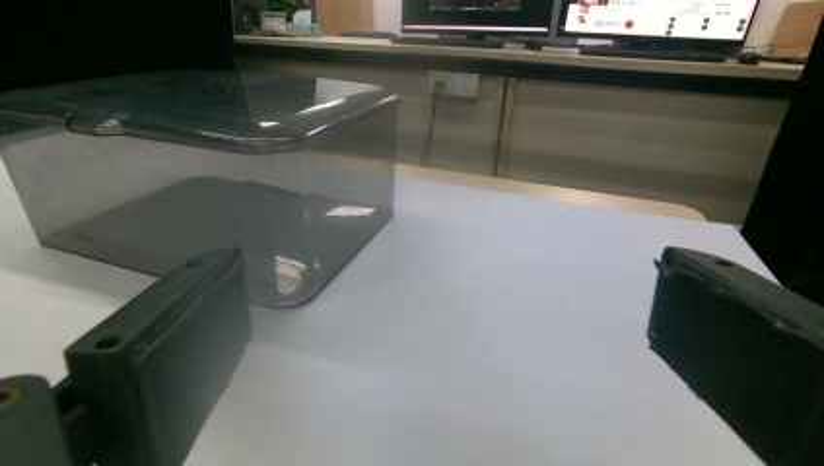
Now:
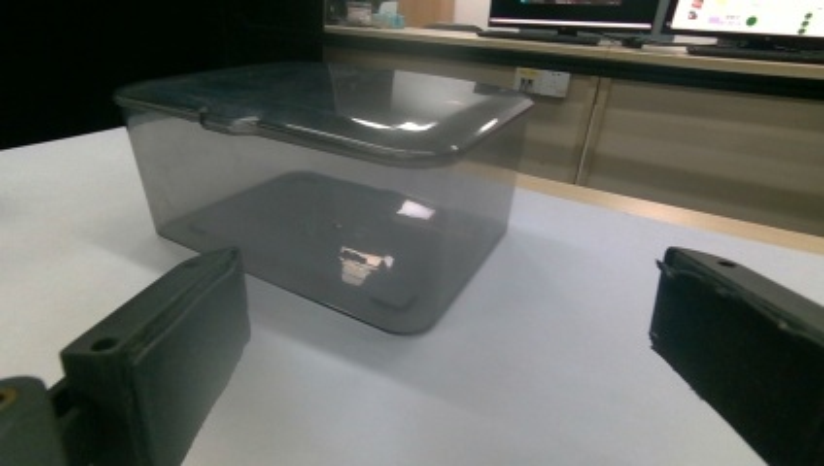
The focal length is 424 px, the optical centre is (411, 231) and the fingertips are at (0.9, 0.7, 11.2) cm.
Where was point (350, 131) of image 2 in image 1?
[210, 125]
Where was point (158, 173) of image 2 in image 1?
[34, 184]
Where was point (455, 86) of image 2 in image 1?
[330, 85]
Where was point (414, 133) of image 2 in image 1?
[268, 123]
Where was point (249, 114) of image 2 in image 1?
[115, 116]
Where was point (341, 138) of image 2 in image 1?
[198, 132]
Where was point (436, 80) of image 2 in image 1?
[321, 82]
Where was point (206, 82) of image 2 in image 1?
[78, 90]
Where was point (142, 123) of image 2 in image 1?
[14, 133]
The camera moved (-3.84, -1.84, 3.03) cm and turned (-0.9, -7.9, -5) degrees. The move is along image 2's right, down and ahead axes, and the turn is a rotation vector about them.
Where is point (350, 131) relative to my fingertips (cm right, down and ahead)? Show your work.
In image 1: (210, 125)
Lens distortion: small
With the camera's turn undone = (210, 125) rotated by (0.9, 7.9, 5) degrees = (286, 110)
Shift in x = 286 − 350 = -64 px
Pixels from centre = 286 − 411 = -125 px
Depth = (focal length × move right − pixels from centre × move ahead) ÷ shift = (424 × (-3.84) − (-125) × 3.03) ÷ (-64) = (-1628.16 − (-378.75)) ÷ (-64) = -1249.41 ÷ (-64) = 19.5 cm
Right of the camera = (x − centre x) × depth ÷ focal length = (350 − 411) × 19.5 ÷ 424 = -2.8 cm
Down from the camera = (y − centre y) × depth ÷ focal length = (131 − 231) × 19.5 ÷ 424 = -4.6 cm
From the fingertips = (right, down, depth) − fingertips = (-2.8, -4.6, 19.5) − (0.9, 0.7, 11.2) = (-3.7, -5.3, 8.3) cm
Between the fingers? no
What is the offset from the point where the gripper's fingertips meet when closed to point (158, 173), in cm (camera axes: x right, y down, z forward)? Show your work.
In image 1: (34, 184)
Lens distortion: small, but the parallax is too slight for a reliable depth
Depth by eye ≈ 26.8 cm
Right of the camera = (x − centre x) × depth ÷ focal length = (158 − 411) × 26.8 ÷ 424 = -16.0 cm
Down from the camera = (y − centre y) × depth ÷ focal length = (173 − 231) × 26.8 ÷ 424 = -3.7 cm
From the fingertips = (right, down, depth) − fingertips = (-16.0, -3.7, 26.8) − (0.9, 0.7, 11.2) = (-16.9, -4.4, 15.6) cm
Between the fingers? no
